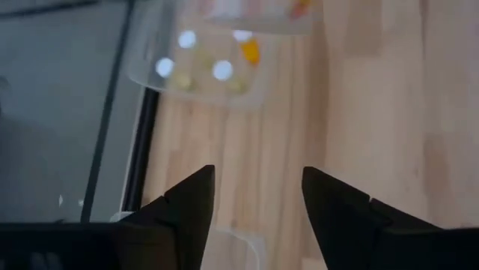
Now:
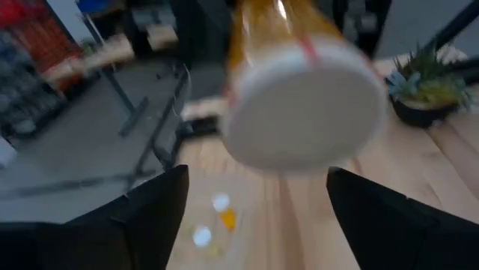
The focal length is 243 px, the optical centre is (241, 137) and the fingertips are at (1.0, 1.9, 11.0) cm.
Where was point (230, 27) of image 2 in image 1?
out of view
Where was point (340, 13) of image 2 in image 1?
out of view
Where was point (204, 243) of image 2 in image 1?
[225, 77]
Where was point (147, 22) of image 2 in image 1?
out of view
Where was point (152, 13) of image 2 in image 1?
out of view
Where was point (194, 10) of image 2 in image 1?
out of view
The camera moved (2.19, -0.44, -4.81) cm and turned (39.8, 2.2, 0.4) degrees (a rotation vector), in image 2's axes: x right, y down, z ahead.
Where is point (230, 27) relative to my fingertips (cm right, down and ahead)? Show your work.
Same point in image 1: out of view, so can't triangulate
Estimated depth ≈ 10.8 cm
Right of the camera = (x − centre x) × depth ÷ focal length = (230 − 241) × 10.8 ÷ 243 = -0.5 cm
Down from the camera = (y − centre y) × depth ÷ focal length = (27 − 137) × 10.8 ÷ 243 = -4.9 cm
From the fingertips = (right, down, depth) − fingertips = (-0.5, -4.9, 10.8) − (1.0, 1.9, 11.0) = (-1.5, -6.8, -0.2) cm
Would the fingertips close on that exact spot? no
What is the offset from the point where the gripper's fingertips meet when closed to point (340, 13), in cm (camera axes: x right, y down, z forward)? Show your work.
Same point in image 1: out of view, so can't triangulate
Estimated depth ≈ 16.0 cm
Right of the camera = (x − centre x) × depth ÷ focal length = (340 − 241) × 16.0 ÷ 243 = 6.5 cm
Down from the camera = (y − centre y) × depth ÷ focal length = (13 − 137) × 16.0 ÷ 243 = -8.2 cm
From the fingertips = (right, down, depth) − fingertips = (6.5, -8.2, 16.0) − (1.0, 1.9, 11.0) = (5.5, -10.1, 5.0) cm
Would the fingertips close on that exact spot? no
